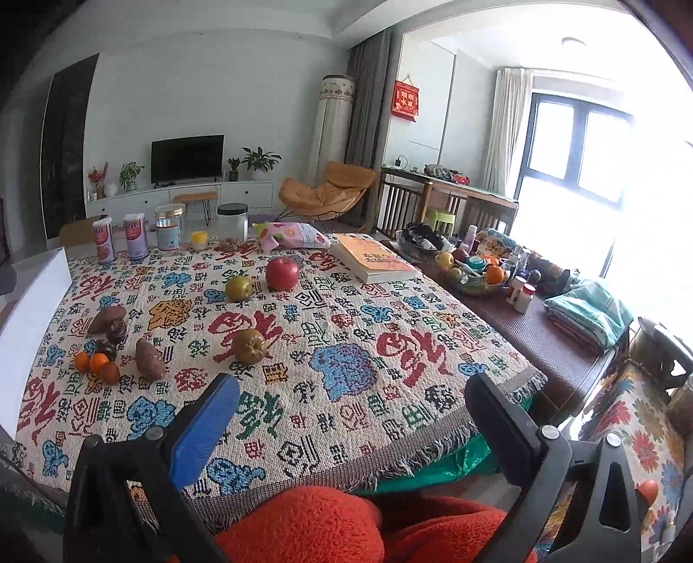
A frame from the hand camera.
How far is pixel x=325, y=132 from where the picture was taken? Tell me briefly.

8.3 ft from the camera.

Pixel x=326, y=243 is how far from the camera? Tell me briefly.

The depth is 2.5 ft.

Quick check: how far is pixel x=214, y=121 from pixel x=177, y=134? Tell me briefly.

Straight line: 1.5 ft.

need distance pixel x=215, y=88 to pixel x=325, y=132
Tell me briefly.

About 4.7 ft.

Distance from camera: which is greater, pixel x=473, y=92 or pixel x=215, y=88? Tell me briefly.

That's pixel x=473, y=92.

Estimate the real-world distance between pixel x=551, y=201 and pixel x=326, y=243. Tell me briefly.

It's about 10.1 ft.

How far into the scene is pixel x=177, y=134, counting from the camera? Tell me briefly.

Approximately 6.8 ft.

